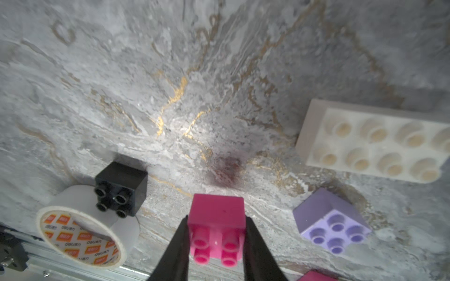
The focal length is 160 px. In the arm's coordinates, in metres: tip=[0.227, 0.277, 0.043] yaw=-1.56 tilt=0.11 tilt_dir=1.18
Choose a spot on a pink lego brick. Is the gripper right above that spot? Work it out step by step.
Pink lego brick: pixel (217, 226)
Where the gripper would land: (219, 227)
Offset right in the image ≈ -0.001 m
Offset up in the image ≈ 0.010 m
Image right, in the arm's axes = (cos(yaw), sin(yaw)) = (cos(-1.56), sin(-1.56)) = (0.011, -1.000)
Image up, in the arm's axes = (-sin(yaw), cos(yaw)) = (1.000, 0.011)
Move = offset right × image right + offset up × image up = -0.001 × (0.011, -1.000) + 0.010 × (1.000, 0.011) = (0.010, 0.001) m
Goal = tip + move = (0.227, 0.277) + (0.010, 0.001) = (0.237, 0.278) m
Length of the move = √(0.010² + 0.001²) = 0.010 m
Lined up (within 0.02 m)? 0.010 < 0.02, so yes
